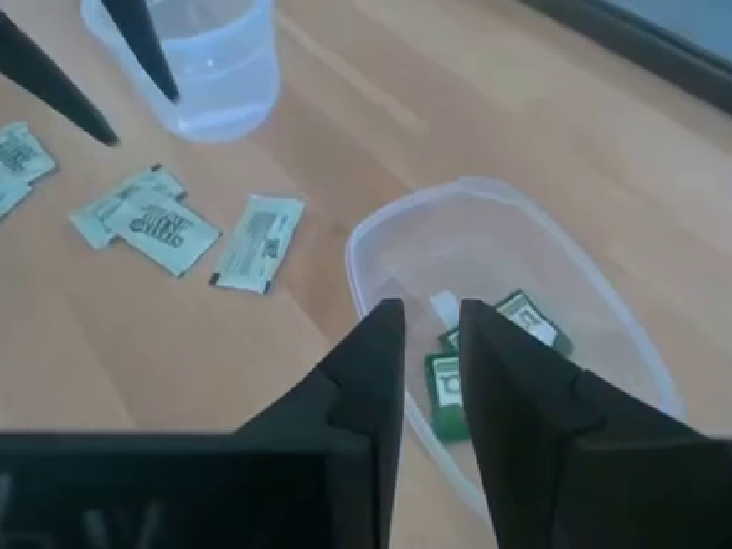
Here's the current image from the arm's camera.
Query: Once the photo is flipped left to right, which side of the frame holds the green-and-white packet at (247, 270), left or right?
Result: right
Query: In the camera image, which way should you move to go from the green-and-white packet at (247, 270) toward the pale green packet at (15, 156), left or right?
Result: left
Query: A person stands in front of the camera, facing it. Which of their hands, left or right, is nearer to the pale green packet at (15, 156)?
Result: right
